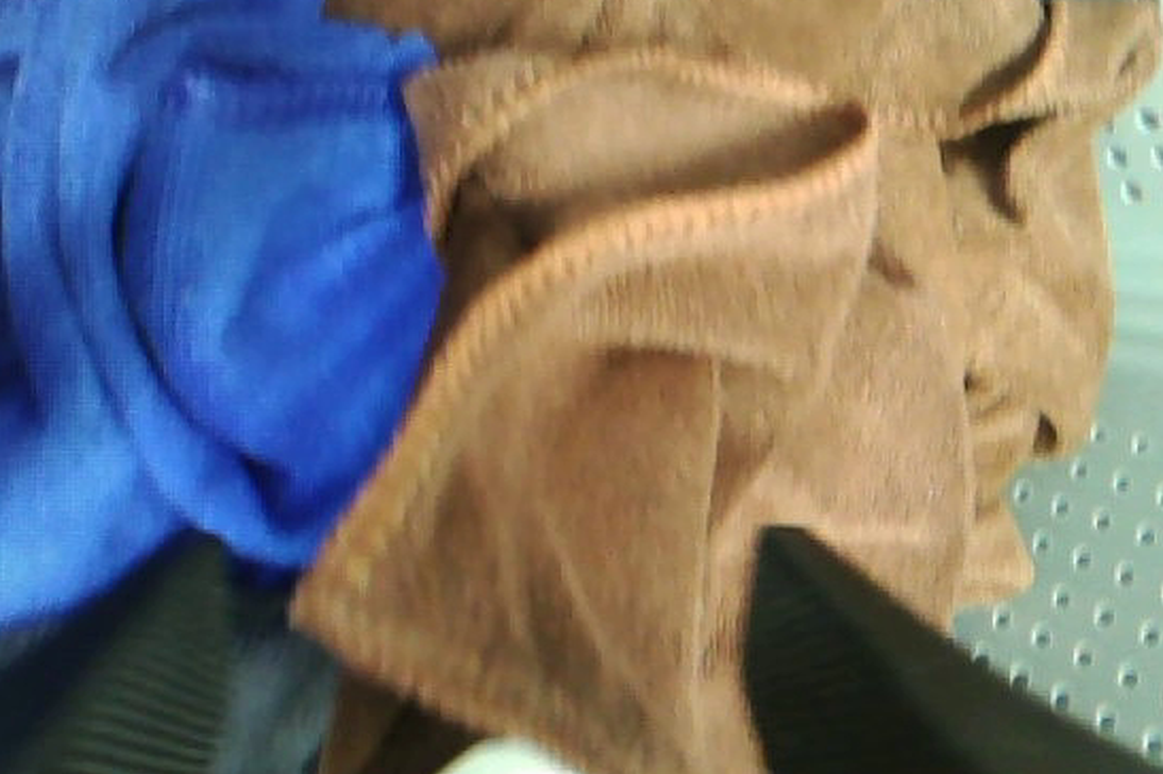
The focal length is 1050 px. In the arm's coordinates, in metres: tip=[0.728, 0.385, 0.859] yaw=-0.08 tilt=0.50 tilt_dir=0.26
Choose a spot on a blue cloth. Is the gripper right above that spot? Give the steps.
Blue cloth: pixel (126, 271)
Going straight down, the gripper lands at: (482, 605)
Offset right in the picture ≈ -0.030 m
Offset up in the picture ≈ 0.034 m
Picture right, in the arm's axes = (cos(yaw), sin(yaw)) = (cos(-0.08), sin(-0.08)) = (0.997, -0.080)
Picture up, in the arm's axes = (-sin(yaw), cos(yaw)) = (0.080, 0.997)
Move = offset right · picture right + offset up · picture up = -0.030 · (0.997, -0.080) + 0.034 · (0.080, 0.997) = (-0.027, 0.036) m
Target = tip + move = (0.728, 0.385) + (-0.027, 0.036) = (0.701, 0.421) m
Length of the move = √((-0.027)² + 0.036²) = 0.045 m
Lined up (within 0.02 m)? 0.045 ≥ 0.02, so no
